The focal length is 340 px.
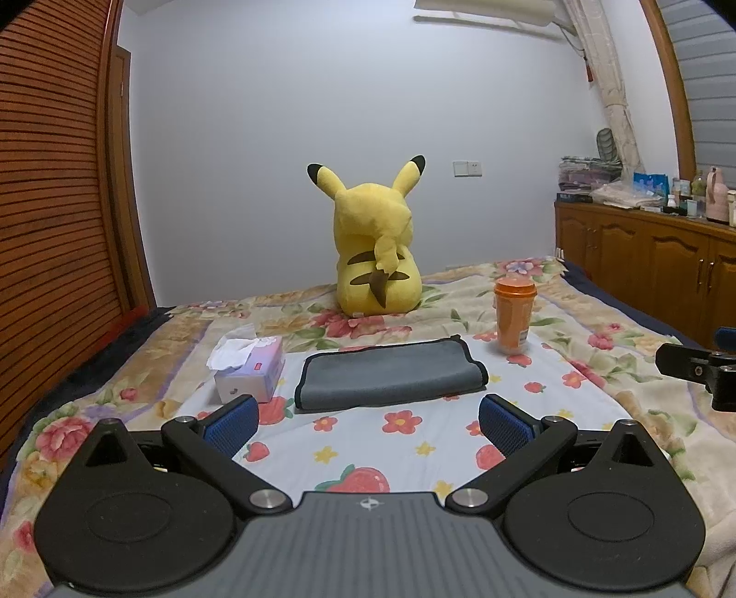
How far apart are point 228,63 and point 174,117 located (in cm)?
45.0

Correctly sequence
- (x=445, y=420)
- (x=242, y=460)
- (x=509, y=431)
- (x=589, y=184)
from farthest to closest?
(x=589, y=184) > (x=445, y=420) > (x=242, y=460) > (x=509, y=431)

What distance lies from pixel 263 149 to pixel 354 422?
169.7 centimetres

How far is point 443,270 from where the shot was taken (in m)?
1.972

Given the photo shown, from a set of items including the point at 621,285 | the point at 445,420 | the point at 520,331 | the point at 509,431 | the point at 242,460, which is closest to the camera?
the point at 509,431

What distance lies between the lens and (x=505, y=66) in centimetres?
155.6

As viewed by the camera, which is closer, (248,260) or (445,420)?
(445,420)

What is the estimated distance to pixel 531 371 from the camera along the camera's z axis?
546 millimetres

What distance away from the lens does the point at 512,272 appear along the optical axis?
3.804 ft

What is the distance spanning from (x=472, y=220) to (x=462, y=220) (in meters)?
0.060

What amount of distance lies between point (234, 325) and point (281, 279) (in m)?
1.013

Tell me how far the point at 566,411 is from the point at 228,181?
1892 mm

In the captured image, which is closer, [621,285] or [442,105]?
[621,285]

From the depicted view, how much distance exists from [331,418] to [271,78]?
187.6 cm

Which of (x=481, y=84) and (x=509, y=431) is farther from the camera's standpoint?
(x=481, y=84)

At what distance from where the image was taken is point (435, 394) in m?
0.509

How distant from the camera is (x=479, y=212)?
1.868 metres

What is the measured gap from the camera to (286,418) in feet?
1.605

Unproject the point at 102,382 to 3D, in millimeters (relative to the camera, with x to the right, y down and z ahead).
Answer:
(-580, 135, 555)

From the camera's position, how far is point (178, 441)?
3.09 inches

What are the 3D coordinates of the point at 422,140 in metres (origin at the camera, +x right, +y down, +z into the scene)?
(0.281, -0.995, 1.710)

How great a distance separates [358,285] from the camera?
887 mm

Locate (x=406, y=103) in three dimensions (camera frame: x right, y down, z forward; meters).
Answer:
(0.191, -1.199, 1.628)
